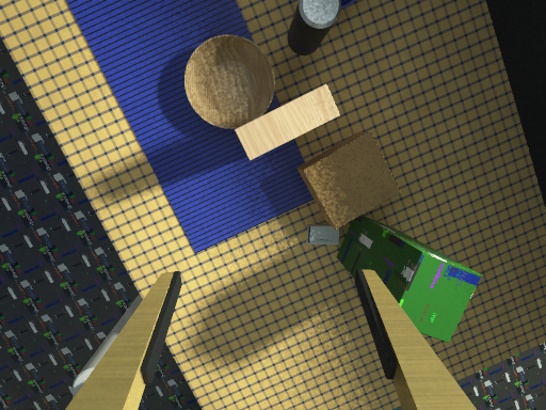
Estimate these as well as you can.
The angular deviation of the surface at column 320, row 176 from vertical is 90 deg.
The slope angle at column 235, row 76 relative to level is 0 deg.
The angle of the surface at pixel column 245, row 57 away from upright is 42 deg.
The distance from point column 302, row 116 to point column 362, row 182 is 183mm.
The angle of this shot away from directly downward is 10 deg.
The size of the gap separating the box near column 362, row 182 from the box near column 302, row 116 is 48mm.
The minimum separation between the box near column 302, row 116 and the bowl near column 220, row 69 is 6mm.
